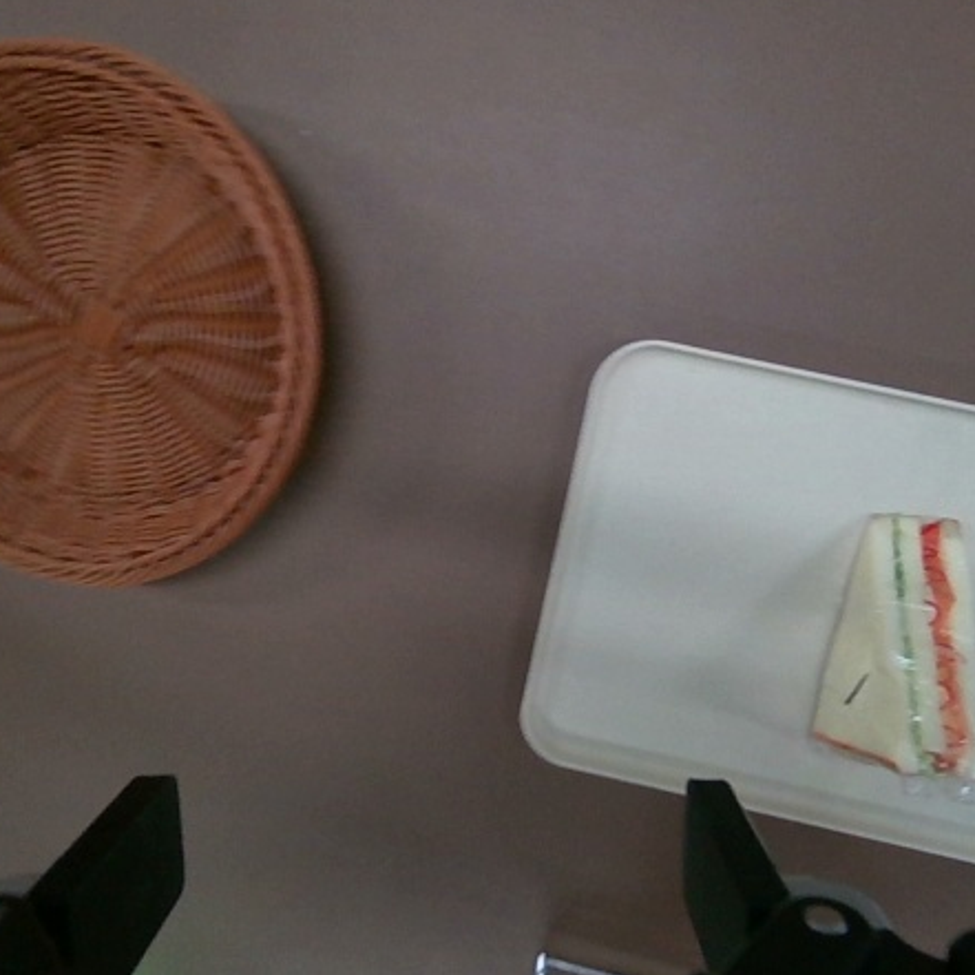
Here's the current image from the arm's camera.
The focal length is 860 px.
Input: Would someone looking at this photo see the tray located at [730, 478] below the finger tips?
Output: no
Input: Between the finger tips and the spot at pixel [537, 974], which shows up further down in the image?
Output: the spot at pixel [537, 974]
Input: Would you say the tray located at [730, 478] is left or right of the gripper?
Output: right
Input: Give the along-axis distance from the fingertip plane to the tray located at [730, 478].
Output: 0.334 m
